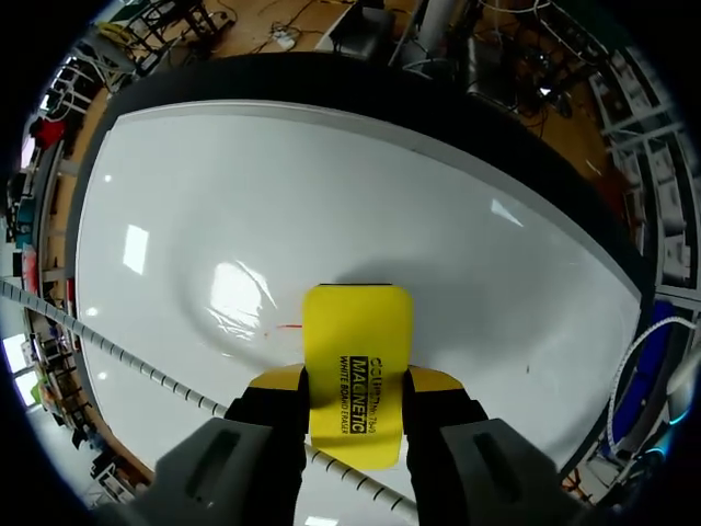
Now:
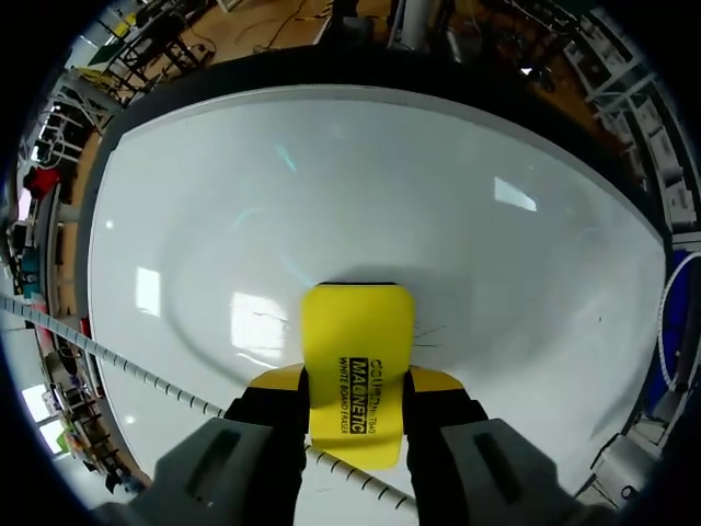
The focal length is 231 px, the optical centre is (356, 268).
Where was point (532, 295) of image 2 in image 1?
[435, 334]
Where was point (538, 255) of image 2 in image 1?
[450, 298]
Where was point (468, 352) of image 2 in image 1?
hidden
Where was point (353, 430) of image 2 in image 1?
moved
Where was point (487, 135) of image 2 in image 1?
[424, 166]
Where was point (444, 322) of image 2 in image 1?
hidden
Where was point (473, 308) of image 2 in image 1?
hidden
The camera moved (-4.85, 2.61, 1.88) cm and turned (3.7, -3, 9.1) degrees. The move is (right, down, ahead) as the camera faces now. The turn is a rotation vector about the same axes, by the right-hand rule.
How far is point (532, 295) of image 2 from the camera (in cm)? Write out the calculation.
Same point in image 1: (435, 334)
Lens distortion: too large to triangulate
Estimated depth ≈ 11.8 cm
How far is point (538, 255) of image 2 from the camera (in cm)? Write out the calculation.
Same point in image 1: (450, 298)
Lens distortion: too large to triangulate
Estimated depth ≈ 11.7 cm
